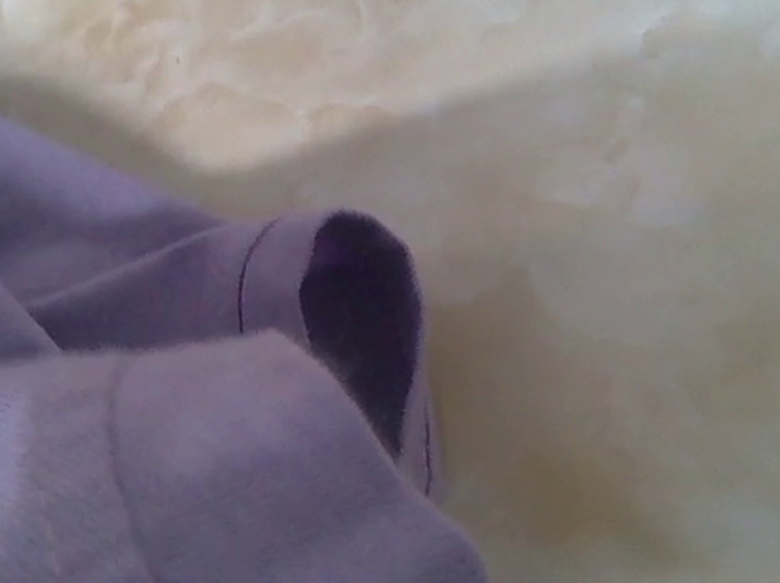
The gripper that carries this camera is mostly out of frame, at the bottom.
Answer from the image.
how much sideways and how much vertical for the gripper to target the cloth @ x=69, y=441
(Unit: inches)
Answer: 1.1 to the left, 0.9 up
